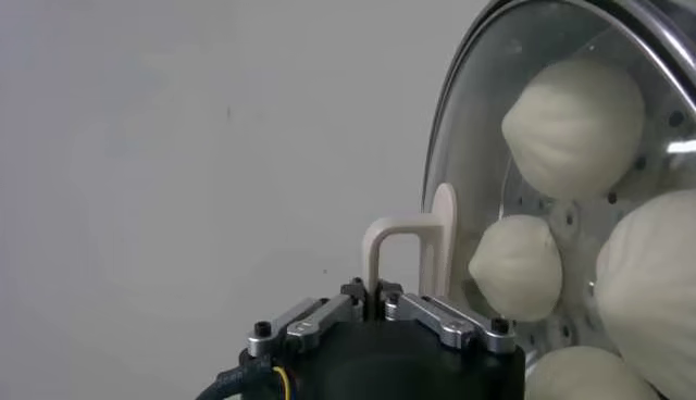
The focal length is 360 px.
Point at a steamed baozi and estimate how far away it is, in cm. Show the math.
Location: (573, 119)
Edges: (523, 90), (629, 165)
Size in pixels = sqrt((629 - 523)^2 + (165 - 90)^2) = 130 px
Physical size ≈ 6.7 cm
Distance = focal length * physical size / size in pixels = 360 * 6.7 / 130 = 18.6 cm
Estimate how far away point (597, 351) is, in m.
0.189
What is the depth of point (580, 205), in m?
0.224
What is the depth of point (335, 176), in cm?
51.0
